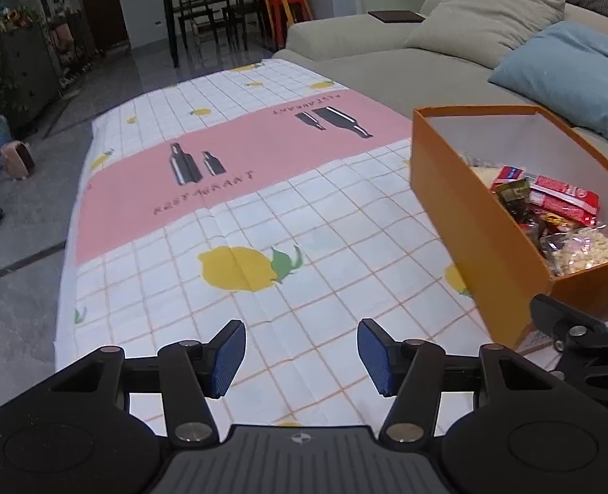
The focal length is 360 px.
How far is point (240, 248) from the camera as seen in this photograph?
0.423 metres

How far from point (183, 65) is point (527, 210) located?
3.367m

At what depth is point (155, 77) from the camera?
108.13 inches

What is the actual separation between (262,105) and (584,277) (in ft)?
2.351

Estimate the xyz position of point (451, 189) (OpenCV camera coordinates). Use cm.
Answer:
(15.3, -6.0, 34.7)

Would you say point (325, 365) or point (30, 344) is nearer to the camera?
point (325, 365)

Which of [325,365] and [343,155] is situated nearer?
[325,365]

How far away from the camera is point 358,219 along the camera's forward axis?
0.440 metres

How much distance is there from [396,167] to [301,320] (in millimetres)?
297

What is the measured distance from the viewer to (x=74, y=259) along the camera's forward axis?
44.9 centimetres

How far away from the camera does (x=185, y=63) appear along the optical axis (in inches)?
117.92

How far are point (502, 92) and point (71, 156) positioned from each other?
2.082m

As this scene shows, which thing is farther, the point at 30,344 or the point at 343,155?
the point at 30,344

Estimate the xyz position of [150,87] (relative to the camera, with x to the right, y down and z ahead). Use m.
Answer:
(-1.253, -1.307, 2.548)

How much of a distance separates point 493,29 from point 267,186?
2.780 ft

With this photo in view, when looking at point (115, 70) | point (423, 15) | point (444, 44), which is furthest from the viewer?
point (115, 70)

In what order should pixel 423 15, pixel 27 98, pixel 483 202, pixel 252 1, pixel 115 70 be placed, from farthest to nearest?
pixel 115 70, pixel 252 1, pixel 27 98, pixel 423 15, pixel 483 202

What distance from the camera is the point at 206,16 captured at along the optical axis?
3822 mm

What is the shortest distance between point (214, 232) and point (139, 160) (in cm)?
31.8

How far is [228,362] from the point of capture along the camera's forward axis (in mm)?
107

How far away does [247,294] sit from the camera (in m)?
0.371

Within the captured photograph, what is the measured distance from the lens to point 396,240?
0.406 m

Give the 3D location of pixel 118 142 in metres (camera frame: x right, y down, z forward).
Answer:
(-0.431, -0.241, 0.729)
